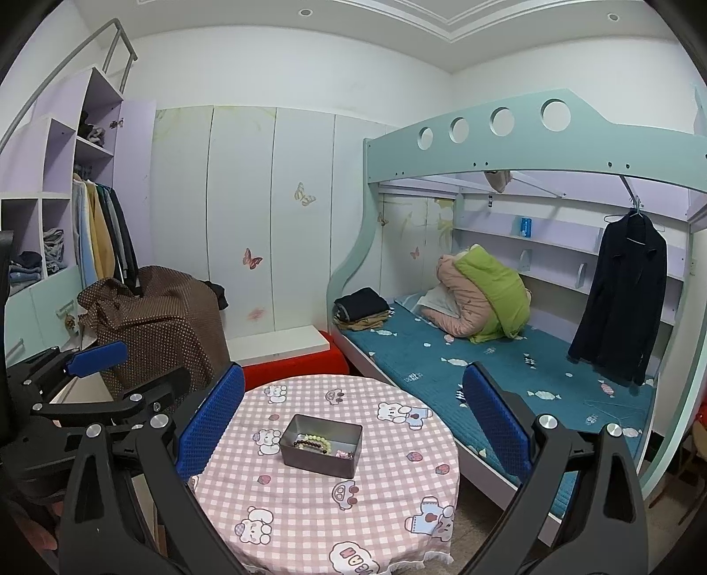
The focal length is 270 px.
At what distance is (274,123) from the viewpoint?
141.2cm

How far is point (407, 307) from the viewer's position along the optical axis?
2.031m

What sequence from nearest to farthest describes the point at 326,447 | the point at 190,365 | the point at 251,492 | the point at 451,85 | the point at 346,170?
the point at 251,492 → the point at 326,447 → the point at 190,365 → the point at 346,170 → the point at 451,85

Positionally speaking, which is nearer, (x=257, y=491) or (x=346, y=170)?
(x=257, y=491)

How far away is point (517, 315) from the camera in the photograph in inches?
55.99

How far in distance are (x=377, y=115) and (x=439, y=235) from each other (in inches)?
42.77

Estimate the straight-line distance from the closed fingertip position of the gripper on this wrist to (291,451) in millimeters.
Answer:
414

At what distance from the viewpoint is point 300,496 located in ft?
1.236

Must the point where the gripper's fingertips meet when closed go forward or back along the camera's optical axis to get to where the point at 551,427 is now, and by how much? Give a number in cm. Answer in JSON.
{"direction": "back", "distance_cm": 6.6}

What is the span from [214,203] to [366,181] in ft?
3.249

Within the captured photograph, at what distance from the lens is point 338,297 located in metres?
1.877

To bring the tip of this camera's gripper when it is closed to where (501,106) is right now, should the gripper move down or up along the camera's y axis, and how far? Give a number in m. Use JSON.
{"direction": "up", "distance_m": 0.718}

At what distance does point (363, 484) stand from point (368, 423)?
172 millimetres

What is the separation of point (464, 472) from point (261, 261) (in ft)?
5.045

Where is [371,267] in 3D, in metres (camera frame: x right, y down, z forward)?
(0.134, -0.147, 1.958)

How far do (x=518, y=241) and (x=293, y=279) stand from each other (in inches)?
62.87

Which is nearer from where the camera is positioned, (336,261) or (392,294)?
(336,261)

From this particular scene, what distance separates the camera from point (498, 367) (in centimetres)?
123.1

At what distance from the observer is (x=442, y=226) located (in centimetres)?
216.9

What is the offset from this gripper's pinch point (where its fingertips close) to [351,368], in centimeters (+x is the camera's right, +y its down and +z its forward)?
(-0.9, 47.1, 155.1)

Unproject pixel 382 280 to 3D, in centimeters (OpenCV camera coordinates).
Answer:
(22.1, -5.7, 202.6)

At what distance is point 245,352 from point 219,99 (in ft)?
5.060

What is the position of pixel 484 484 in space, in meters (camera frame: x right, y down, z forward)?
(0.458, 0.679, 0.681)

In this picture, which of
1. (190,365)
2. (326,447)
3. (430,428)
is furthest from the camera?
(190,365)

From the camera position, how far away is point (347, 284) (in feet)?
6.262

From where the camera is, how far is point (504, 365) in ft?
4.065

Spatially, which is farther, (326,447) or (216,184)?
(216,184)
